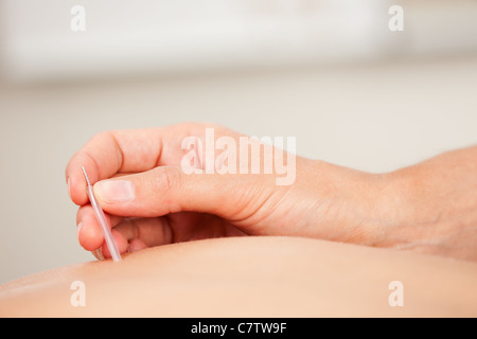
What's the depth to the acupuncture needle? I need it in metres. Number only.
0.331
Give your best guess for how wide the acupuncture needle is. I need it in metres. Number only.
0.003
